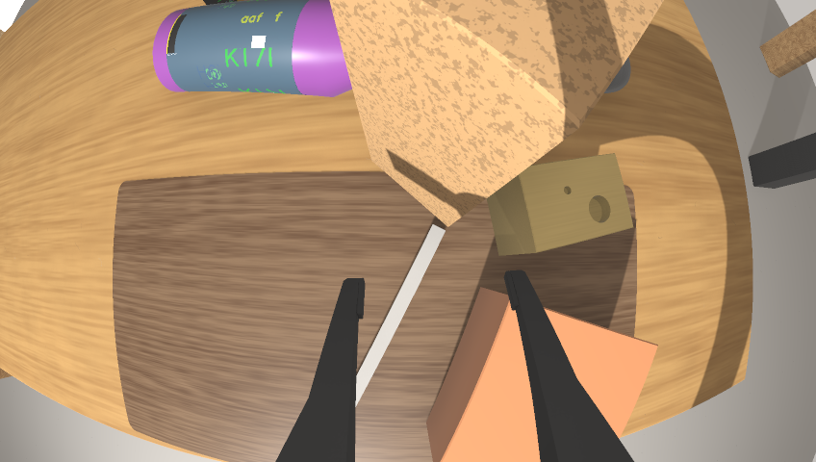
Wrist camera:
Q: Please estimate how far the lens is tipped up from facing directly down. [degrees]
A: 6
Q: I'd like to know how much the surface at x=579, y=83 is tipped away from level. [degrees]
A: 0
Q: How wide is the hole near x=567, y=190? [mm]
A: 4
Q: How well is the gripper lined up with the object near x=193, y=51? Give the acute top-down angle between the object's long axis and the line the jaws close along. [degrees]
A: 12
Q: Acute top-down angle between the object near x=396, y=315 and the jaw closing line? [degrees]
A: 61
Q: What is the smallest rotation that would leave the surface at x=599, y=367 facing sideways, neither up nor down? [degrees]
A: 90
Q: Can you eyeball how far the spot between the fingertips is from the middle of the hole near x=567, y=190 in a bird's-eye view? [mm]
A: 83
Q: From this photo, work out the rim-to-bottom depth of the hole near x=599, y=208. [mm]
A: 8
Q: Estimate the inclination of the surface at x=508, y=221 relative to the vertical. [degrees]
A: 0
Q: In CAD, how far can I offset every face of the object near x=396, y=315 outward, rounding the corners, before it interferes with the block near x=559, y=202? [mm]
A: 33
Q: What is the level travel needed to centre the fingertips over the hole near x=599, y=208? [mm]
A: 97
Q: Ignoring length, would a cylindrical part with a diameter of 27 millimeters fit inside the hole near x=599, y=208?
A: No
